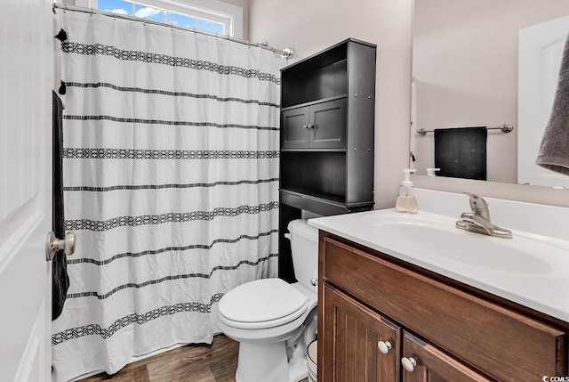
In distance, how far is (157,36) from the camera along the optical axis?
5.65 feet

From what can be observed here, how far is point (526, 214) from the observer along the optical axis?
40.0 inches

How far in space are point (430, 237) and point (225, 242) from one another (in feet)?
4.13

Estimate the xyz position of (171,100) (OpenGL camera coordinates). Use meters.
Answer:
(-0.65, 0.52, -1.77)

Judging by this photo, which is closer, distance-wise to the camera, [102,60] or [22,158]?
[22,158]

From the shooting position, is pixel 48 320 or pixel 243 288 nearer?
pixel 48 320

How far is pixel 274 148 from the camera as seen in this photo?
6.93ft

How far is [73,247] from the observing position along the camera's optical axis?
0.68 m

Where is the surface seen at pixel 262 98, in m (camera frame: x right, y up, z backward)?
(-0.14, 0.61, -2.03)

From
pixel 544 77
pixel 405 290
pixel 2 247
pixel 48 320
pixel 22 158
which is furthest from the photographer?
pixel 544 77

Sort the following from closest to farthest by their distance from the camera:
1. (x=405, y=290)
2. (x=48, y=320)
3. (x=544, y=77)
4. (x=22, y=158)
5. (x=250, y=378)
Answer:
(x=22, y=158)
(x=48, y=320)
(x=405, y=290)
(x=544, y=77)
(x=250, y=378)

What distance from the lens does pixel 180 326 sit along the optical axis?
189 centimetres

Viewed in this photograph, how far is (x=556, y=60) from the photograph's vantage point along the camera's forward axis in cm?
96

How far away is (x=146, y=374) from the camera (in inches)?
65.4

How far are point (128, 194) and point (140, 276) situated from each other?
1.54ft

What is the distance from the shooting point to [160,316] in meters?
1.84

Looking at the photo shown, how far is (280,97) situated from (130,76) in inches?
34.7

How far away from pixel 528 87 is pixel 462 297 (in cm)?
79

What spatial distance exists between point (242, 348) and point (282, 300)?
1.01ft

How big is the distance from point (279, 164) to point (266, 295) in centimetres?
87

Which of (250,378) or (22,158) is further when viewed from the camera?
(250,378)

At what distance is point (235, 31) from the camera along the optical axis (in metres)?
2.58

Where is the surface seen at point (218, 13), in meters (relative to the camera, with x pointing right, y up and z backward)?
(-0.54, 1.44, -2.50)
